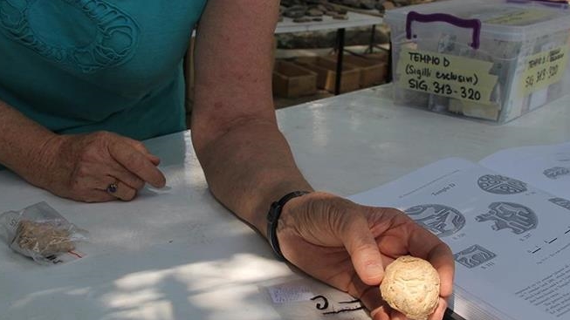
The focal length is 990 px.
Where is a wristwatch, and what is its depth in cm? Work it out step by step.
Position in the image: (275, 220)
Edge pixels: (273, 251), (286, 194)
Apparent span = sqrt((286 - 273)^2 + (251 - 194)^2) = 58 px
True span ≈ 6.1 cm
Distance from the camera = focal length * true span / apparent span = 990 * 6.1 / 58 = 104.1 cm
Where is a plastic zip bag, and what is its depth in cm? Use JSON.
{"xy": [40, 234], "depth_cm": 101.8}
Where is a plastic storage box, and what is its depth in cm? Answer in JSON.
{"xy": [485, 54], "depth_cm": 135.9}
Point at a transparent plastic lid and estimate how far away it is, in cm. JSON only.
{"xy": [497, 16], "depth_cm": 140.8}
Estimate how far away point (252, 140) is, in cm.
115.8
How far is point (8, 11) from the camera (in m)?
1.133
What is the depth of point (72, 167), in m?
1.116
